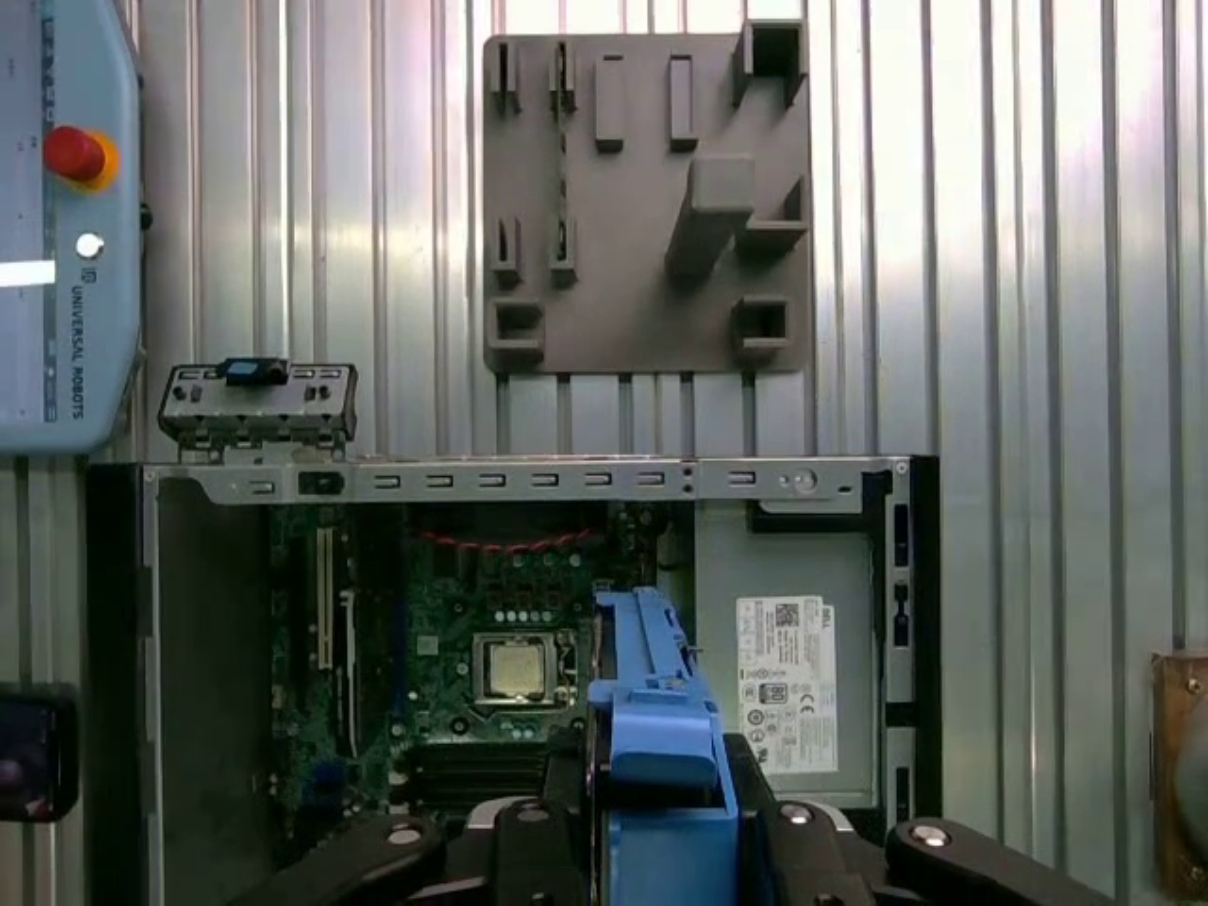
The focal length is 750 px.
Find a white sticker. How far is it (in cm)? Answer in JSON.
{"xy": [786, 633], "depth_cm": 32.4}
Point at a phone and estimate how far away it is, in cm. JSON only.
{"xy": [40, 721], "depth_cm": 47.0}
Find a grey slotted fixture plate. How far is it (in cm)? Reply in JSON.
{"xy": [648, 108], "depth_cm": 47.1}
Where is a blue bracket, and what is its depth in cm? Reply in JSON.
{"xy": [672, 854], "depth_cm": 11.7}
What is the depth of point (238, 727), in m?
0.413
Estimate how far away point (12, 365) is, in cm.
44.8
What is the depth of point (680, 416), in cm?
48.2
